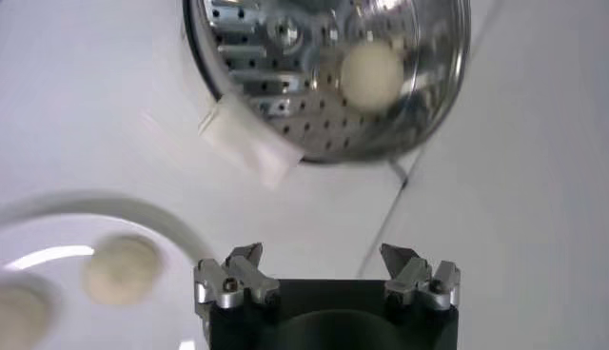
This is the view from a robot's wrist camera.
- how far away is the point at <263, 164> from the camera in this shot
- 13.0in
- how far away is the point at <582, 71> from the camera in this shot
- 16.5in
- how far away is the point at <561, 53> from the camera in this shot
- 18.1in
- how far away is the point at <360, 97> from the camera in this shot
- 14.0in
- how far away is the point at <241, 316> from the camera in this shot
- 5.4in
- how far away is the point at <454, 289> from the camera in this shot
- 6.0in
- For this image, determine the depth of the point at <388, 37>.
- 14.9in
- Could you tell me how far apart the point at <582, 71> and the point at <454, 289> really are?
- 17.7in
